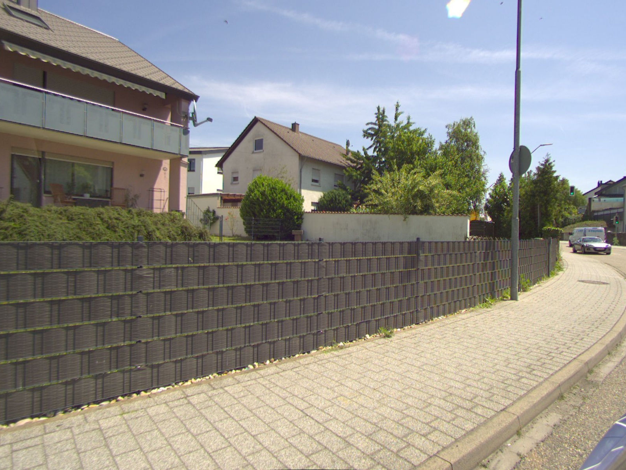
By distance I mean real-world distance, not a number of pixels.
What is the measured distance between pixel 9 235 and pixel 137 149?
5956mm

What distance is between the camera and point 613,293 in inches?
356

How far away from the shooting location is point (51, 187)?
1422 centimetres

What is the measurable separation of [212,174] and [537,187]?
109 feet

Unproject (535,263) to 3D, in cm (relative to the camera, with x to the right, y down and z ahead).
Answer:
(590, 72, 1025)

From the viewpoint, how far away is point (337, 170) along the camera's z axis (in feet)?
117

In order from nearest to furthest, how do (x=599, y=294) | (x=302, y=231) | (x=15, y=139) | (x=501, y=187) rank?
(x=599, y=294), (x=15, y=139), (x=302, y=231), (x=501, y=187)

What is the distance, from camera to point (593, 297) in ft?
27.3

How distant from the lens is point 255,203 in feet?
73.8

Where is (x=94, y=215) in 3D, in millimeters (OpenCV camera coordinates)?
(-6905, -594, 12343)

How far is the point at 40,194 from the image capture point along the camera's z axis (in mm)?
14160

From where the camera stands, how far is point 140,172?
55.9ft

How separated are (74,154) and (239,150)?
21.3m

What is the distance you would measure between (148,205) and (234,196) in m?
12.6

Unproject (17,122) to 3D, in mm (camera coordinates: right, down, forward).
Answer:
(-9034, -3307, 11912)

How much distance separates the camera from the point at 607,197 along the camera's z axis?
70439mm

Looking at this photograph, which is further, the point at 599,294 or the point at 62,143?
the point at 62,143

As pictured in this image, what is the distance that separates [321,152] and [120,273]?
3232 centimetres

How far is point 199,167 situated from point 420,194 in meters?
30.6

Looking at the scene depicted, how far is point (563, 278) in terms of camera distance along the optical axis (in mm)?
11709

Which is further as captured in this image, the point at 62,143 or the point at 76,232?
the point at 62,143

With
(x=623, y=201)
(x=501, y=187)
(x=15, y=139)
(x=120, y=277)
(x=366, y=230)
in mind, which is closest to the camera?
(x=120, y=277)

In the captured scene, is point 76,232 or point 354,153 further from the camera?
point 354,153
